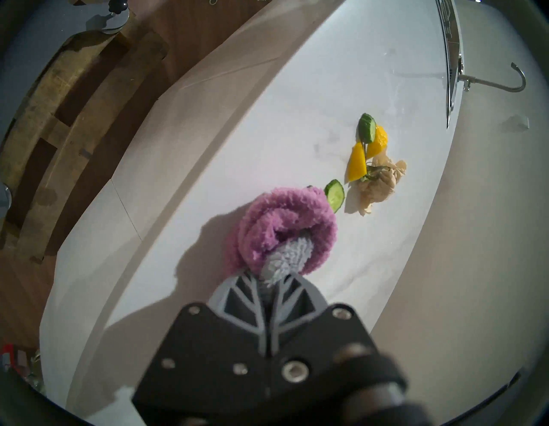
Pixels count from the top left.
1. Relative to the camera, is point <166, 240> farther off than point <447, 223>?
No.
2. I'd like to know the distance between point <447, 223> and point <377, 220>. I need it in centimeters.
About 79.4 cm.
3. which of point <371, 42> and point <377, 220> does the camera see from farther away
Point <377, 220>.
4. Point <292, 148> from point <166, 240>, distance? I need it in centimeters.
About 9.2 cm.
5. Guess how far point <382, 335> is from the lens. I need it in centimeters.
About 78.2 cm.
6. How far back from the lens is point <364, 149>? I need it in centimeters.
About 19.9 cm.
